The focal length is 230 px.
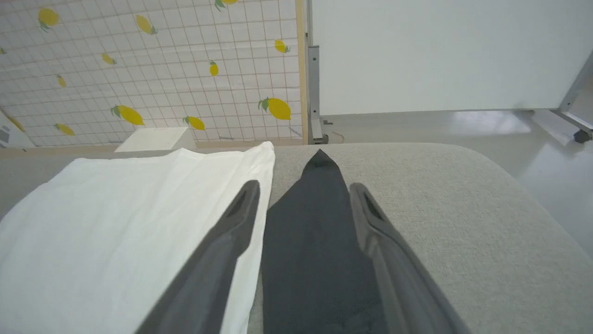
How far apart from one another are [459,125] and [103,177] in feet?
4.166

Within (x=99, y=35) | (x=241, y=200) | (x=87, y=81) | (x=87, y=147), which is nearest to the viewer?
(x=241, y=200)

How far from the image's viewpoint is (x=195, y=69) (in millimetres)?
769

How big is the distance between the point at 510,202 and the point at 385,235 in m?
0.311

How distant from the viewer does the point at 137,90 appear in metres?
0.823

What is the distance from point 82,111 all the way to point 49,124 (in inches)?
8.46

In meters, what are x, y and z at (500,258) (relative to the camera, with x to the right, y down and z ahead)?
(0.196, 0.088, 0.211)

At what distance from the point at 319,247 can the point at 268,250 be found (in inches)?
1.95

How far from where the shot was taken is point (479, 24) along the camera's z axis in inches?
30.96

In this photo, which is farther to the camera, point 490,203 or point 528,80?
point 528,80

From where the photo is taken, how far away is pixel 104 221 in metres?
0.268

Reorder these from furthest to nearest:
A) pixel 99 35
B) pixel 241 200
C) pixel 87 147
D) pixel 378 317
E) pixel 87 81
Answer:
1. pixel 87 147
2. pixel 87 81
3. pixel 99 35
4. pixel 378 317
5. pixel 241 200

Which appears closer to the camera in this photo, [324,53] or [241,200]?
[241,200]

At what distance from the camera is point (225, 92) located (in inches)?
32.08

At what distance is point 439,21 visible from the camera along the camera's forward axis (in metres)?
0.789

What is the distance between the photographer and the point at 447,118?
1.082 metres

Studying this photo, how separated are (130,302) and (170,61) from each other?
0.783 metres

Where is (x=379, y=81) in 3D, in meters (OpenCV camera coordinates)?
(0.347, -0.351, 0.937)

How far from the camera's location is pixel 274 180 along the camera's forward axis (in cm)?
31.4

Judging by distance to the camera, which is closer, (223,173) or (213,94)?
(223,173)

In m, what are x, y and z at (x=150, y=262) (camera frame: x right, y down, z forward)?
(-0.145, 0.096, 0.223)

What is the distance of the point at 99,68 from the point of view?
2.545 feet

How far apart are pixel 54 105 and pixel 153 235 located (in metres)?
1.083
